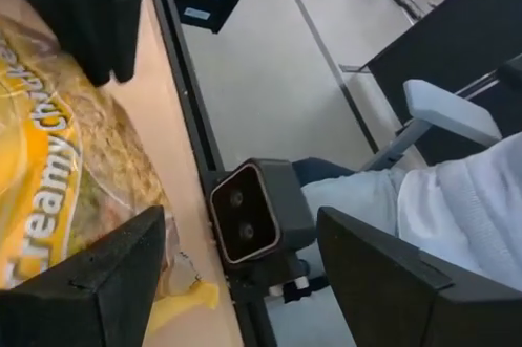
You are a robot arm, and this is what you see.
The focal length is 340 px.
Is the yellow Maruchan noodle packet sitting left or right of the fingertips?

In this image, the yellow Maruchan noodle packet sits on the gripper's left.

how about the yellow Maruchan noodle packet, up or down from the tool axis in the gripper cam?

To point straight at the yellow Maruchan noodle packet, the robot's hand shifts in its camera picture up.

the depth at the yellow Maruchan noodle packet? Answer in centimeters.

The yellow Maruchan noodle packet appears at a camera distance of 9.0 centimeters.

